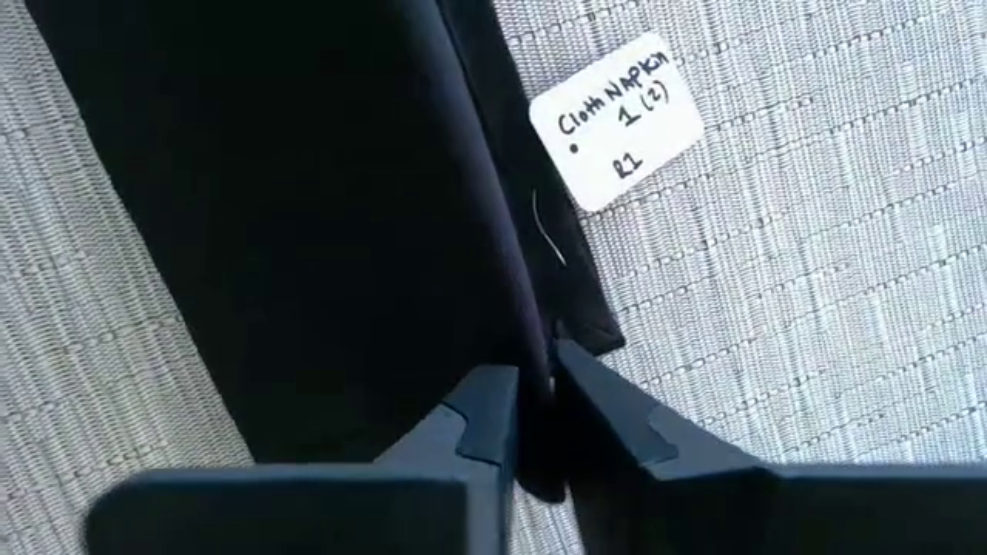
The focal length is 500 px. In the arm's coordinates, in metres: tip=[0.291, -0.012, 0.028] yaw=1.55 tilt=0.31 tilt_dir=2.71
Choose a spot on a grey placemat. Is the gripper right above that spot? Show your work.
Grey placemat: at (111, 406)
Where the gripper would land: (511, 328)
Gap right in the image ≈ -0.113 m
Gap up in the image ≈ -0.020 m
Image right, in the arm's axes = (cos(yaw), sin(yaw)) = (cos(1.55), sin(1.55)) = (0.021, 1.000)
Image up, in the arm's axes = (-sin(yaw), cos(yaw)) = (-1.000, 0.021)
Move = gap right * image right + gap up * image up = -0.113 * (0.021, 1.000) + (-0.020) * (-1.000, 0.021) = (0.018, -0.113) m
Goal = tip + move = (0.291, -0.012) + (0.018, -0.113) = (0.309, -0.125) m
Distance to move = sqrt(0.018^2 + (-0.113)^2) = 0.114 m
Lined up (within 0.02 m)? 0.114 >= 0.02, so no
